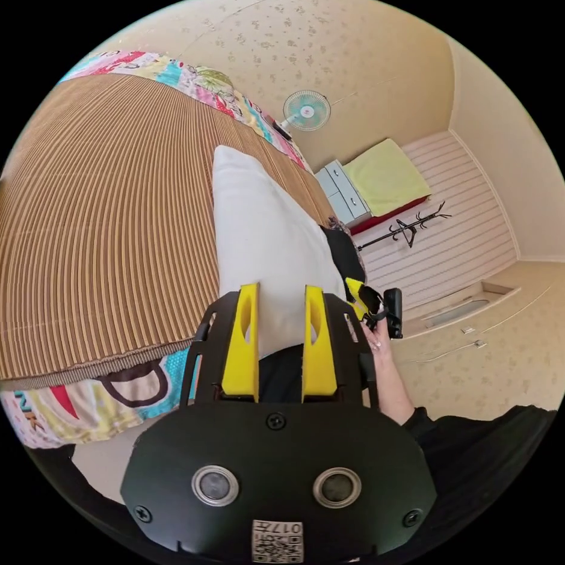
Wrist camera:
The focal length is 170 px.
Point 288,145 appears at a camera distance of 4 ft.
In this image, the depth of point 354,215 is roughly 7 ft.
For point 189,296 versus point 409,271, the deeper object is point 409,271.
